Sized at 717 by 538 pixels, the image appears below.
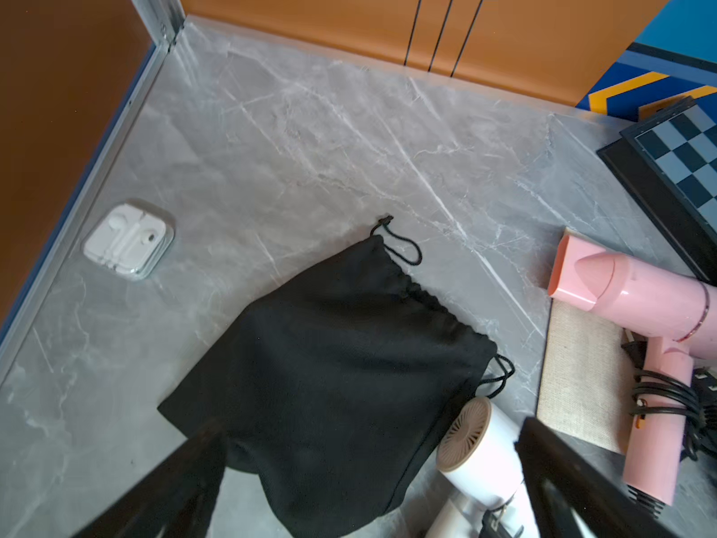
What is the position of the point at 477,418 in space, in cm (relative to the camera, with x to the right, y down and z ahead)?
(9.6, 11.3, 23.9)

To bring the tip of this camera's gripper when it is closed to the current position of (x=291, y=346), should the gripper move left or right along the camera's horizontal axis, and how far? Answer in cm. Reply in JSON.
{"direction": "left", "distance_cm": 6.0}

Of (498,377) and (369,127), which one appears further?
(369,127)

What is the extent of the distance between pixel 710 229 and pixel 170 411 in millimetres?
586

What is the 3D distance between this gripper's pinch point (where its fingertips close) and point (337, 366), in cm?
16.5

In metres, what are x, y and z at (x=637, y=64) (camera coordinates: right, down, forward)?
(0.378, -0.259, 0.383)

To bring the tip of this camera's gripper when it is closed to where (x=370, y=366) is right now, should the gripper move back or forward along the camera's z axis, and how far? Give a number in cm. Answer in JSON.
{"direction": "forward", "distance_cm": 16.3}

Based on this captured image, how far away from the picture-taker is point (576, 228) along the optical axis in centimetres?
35.8

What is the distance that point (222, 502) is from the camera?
24.9 centimetres

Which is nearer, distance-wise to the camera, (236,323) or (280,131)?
(236,323)

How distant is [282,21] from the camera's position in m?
0.42

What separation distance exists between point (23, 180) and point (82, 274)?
99 millimetres

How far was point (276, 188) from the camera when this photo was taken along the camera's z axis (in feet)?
1.11

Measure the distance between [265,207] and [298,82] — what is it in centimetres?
17.4

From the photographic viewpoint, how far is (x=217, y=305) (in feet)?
0.97

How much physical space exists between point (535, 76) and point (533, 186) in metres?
0.18

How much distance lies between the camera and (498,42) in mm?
392

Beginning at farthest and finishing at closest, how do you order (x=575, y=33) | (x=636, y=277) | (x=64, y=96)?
(x=575, y=33), (x=64, y=96), (x=636, y=277)

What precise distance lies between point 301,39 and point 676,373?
1.885 ft

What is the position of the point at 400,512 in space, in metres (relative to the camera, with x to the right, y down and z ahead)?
(0.036, 0.193, 0.256)

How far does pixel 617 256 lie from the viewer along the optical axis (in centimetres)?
28.3

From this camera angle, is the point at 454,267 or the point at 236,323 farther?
the point at 454,267

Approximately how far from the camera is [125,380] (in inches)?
10.64

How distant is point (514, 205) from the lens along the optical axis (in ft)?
1.18

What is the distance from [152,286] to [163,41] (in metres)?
0.34

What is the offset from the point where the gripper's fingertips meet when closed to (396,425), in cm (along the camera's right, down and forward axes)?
(2.7, 7.3, 15.6)

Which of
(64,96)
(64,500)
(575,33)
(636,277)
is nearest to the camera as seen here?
(64,500)
